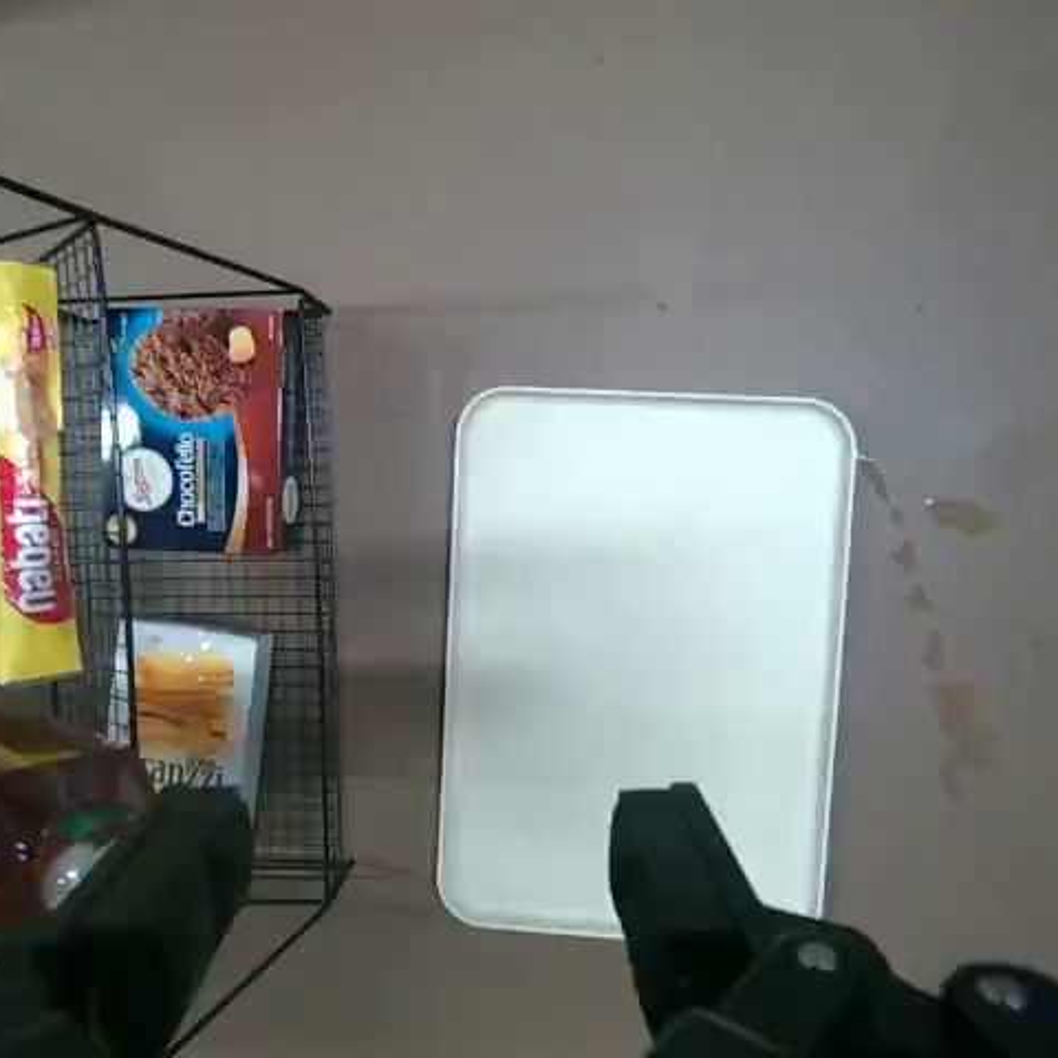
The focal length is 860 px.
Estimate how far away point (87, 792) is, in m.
0.34
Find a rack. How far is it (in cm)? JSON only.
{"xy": [320, 660], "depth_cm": 61.3}
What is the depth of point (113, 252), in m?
0.61
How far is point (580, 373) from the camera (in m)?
0.59
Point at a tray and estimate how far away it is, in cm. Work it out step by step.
Pixel: (644, 642)
Edge pixels: (446, 657), (840, 674)
Size in pixels = sqrt((840 - 446)**2 + (674 - 657)**2) = 394 px
Real size ~ 27.3 cm
Depth = focal length * real size / size in pixels = 860 * 27.3 / 394 = 59.6 cm
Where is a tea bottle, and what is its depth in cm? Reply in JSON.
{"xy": [18, 812], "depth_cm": 32.8}
